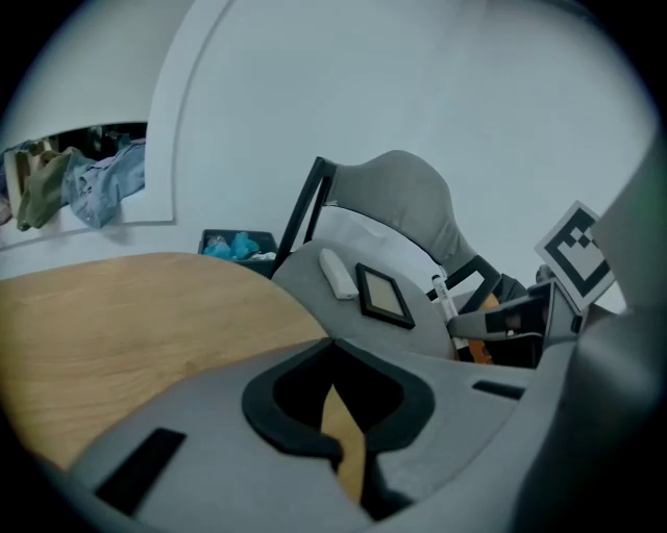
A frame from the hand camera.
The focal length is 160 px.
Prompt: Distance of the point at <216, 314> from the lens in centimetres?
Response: 15.0

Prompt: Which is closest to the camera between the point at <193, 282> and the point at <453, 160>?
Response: point at <193, 282>

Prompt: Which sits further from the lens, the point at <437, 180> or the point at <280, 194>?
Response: point at <280, 194>

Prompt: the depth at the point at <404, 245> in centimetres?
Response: 84.5

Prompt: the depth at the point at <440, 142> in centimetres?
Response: 62.9

